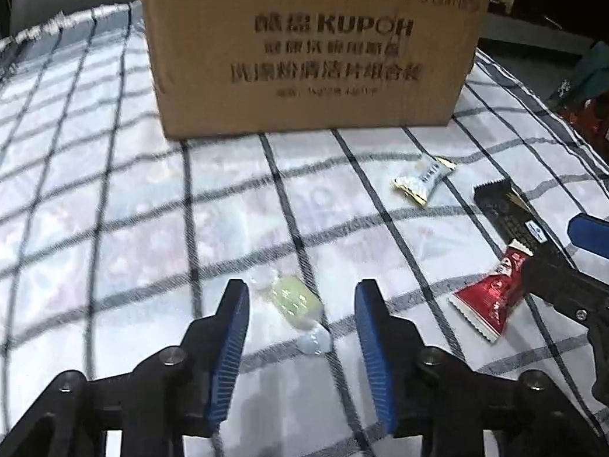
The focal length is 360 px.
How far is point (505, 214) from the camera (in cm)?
21.0
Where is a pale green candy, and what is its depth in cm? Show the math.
Position in the image: (291, 295)
Endpoints: (275, 281), (315, 321)
Size in the image = sqrt((315 - 275)**2 + (321 - 281)**2) = 57 px
True size ~ 2.7 cm
Depth = focal length * true size / size in the image = 360 * 2.7 / 57 = 17.1 cm
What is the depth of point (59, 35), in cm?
43.3
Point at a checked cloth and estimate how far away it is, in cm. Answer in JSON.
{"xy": [60, 237], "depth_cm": 18.6}
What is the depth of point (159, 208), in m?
0.207
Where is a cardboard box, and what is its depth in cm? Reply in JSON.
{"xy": [281, 23], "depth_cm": 19.6}
